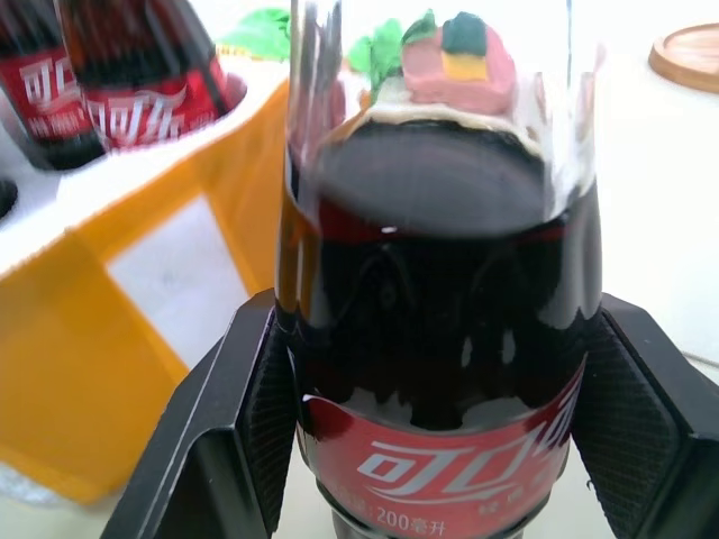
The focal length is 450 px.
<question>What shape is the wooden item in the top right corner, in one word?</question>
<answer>Round</answer>
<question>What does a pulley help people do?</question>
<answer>A pulley helps people lift or move heavy loads by changing the direction of a pulling force or reducing the effort needed.</answer>
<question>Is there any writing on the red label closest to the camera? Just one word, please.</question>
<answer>Yes</answer>
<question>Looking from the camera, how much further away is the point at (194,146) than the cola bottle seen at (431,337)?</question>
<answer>Roughly 6.7 cm.</answer>
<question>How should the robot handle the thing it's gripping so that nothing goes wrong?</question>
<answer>Hold it upright with a firm but gentle grip, and avoid shaking or dropping it.</answer>
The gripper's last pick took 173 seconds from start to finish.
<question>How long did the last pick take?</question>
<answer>The last pick took 173 seconds.</answer>
